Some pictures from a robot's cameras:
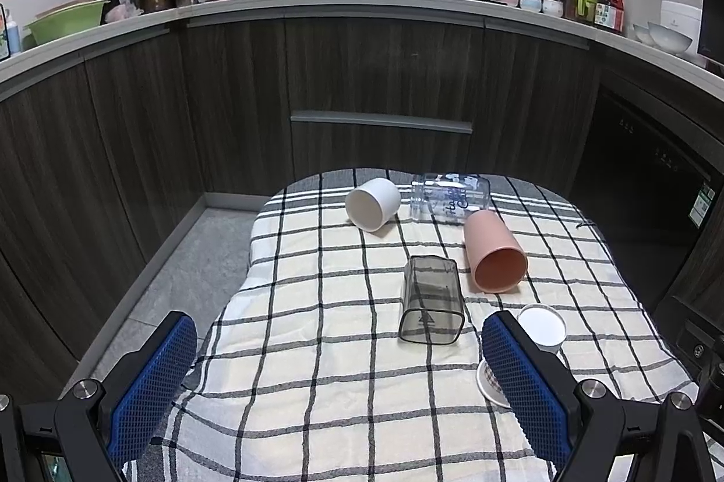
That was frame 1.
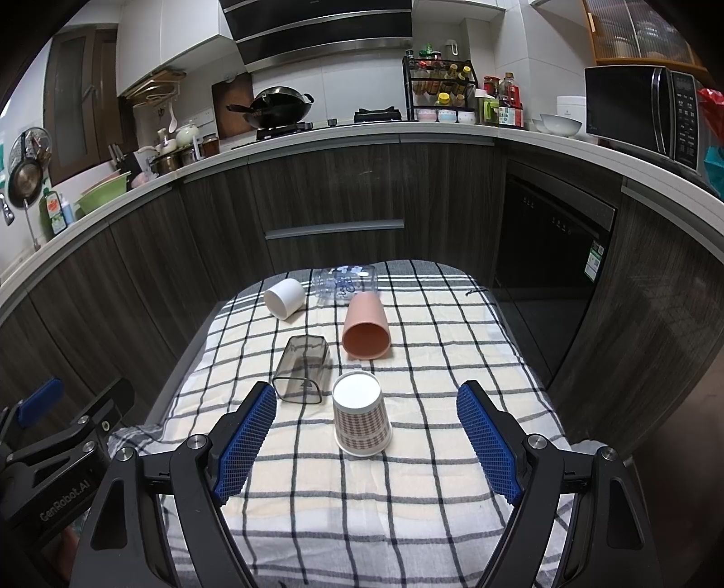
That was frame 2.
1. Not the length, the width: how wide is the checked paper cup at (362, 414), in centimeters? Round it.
6 cm.
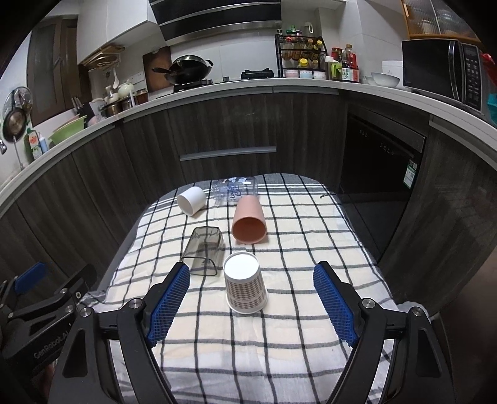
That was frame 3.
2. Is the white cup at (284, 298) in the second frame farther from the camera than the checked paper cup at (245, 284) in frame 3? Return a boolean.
True
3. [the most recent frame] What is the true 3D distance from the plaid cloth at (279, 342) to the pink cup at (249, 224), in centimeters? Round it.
26 cm.
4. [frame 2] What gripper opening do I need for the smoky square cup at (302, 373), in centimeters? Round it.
8 cm.
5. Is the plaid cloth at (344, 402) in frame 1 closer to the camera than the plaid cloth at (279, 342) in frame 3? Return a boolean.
False
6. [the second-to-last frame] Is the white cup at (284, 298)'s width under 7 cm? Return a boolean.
False
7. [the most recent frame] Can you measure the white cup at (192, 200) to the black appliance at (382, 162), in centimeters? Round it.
70 cm.
